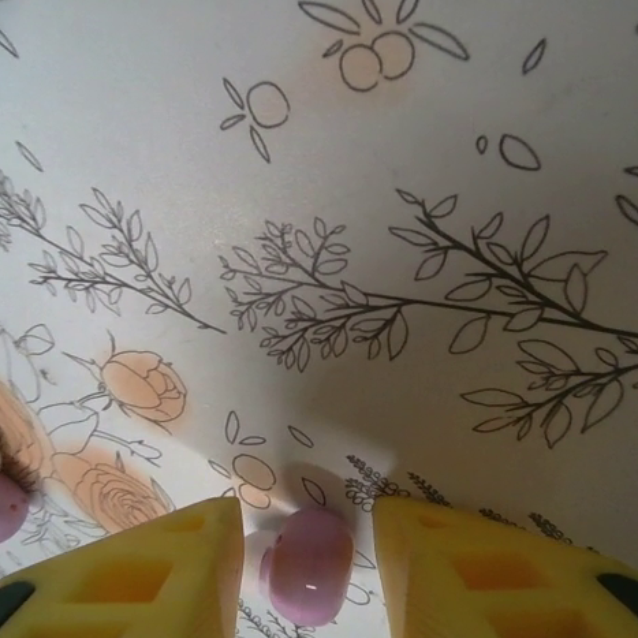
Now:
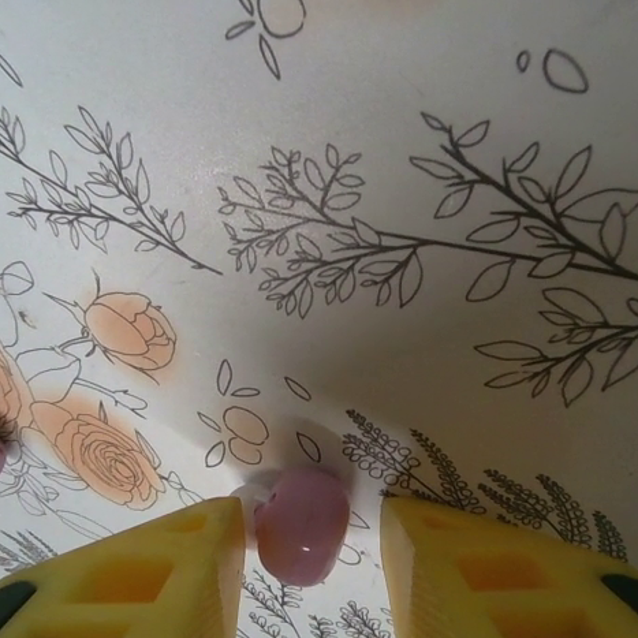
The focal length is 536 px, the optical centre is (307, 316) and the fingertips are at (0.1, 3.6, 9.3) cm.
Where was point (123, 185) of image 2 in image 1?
[134, 255]
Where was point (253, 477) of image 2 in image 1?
[263, 522]
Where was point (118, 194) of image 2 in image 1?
[129, 263]
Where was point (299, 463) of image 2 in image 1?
[305, 507]
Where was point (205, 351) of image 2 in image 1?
[213, 403]
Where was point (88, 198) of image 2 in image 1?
[102, 267]
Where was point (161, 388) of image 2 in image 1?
[174, 438]
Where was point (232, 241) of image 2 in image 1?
[234, 303]
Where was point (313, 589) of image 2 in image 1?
[325, 629]
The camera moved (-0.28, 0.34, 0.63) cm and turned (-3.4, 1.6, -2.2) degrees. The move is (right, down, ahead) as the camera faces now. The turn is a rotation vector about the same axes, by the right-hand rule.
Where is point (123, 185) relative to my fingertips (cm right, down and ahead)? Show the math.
Match in image 1: (134, 255)
Lens distortion: small
With the camera's turn undone = (134, 255) rotated by (3.4, -1.6, 2.2) degrees = (119, 215)
Disparity in y = 215 - 185 = 30 px
Pixels from centre = 215 - 316 = -101 px
Depth = (focal length × move down - pixels from centre × move ahead) / disparity = (536 × 0.34 - (-101) × 0.63) / 30 = (182.24 - (-63.63)) / 30 = 245.87 / 30 = 8.2 cm
Right of the camera = (x - centre x) × depth / focal length = (123 - 307) × 8.2 / 536 = -2.8 cm
Down from the camera = (y - centre y) × depth / focal length = (185 - 316) × 8.2 / 536 = -2.0 cm
Offset = (right, down, depth) - fingertips = (-2.8, -2.0, 8.2) - (0.1, 3.6, 9.3) = (-2.9, -5.6, -1.1) cm
If I closed now, would that point be between the fingertips? no
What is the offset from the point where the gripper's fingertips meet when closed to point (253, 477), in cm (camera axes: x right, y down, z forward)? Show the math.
Match in image 1: (263, 522)
Lens distortion: small
With the camera's turn undone = (263, 522) rotated by (3.4, -1.6, 2.2) degrees = (242, 485)
Disparity in x = 242 - 253 = -11 px
Pixels from centre = 242 - 307 = -65 px
Depth = (focal length × move right - pixels from centre × move ahead) / disparity = (536 × (-0.28) - (-65) × 0.63) / (-11) = (-150.08 - (-40.95)) / (-11) = -109.13 / (-11) = 9.9 cm
Right of the camera = (x - centre x) × depth / focal length = (253 - 307) × 9.9 / 536 = -1.0 cm
Down from the camera = (y - centre y) × depth / focal length = (477 - 316) × 9.9 / 536 = 3.0 cm
Offset = (right, down, depth) - fingertips = (-1.0, 3.0, 9.9) - (0.1, 3.6, 9.3) = (-1.1, -0.6, 0.6) cm
If I closed now, would that point be between the fingertips? maybe
